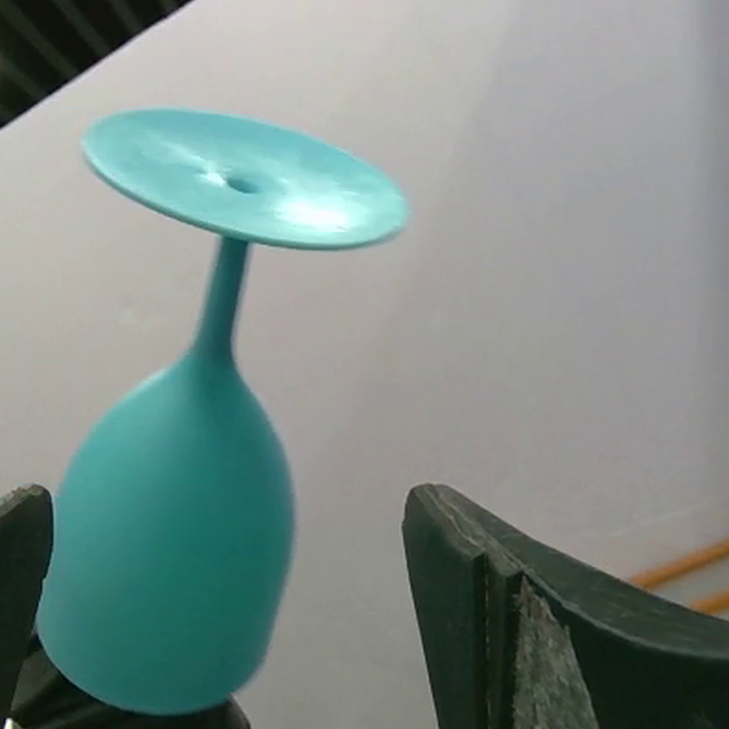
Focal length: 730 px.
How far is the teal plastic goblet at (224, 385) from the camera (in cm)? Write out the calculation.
Real size ≈ 16.9 cm
Endpoints: (193, 710), (250, 120)
Size in pixels = √((250 - 193)² + (710 - 120)²) = 593 px
Depth = focal length × real size / size in pixels = 730 × 16.9 / 593 = 20.8 cm
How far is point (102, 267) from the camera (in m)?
0.700
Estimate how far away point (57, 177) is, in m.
0.703
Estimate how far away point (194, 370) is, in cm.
19.1
